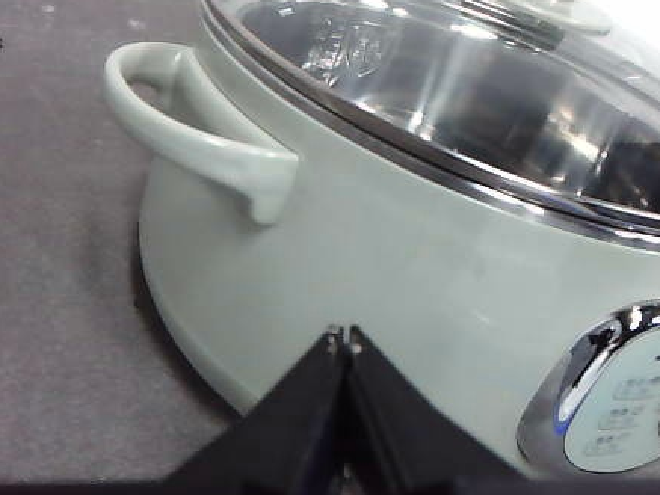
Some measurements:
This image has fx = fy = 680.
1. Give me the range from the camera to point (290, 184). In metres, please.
0.198 m
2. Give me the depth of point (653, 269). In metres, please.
0.193 m
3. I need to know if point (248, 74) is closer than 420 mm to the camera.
yes
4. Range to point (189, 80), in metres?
0.220 m
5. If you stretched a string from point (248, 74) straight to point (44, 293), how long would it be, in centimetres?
14.8 cm
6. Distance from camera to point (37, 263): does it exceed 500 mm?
no
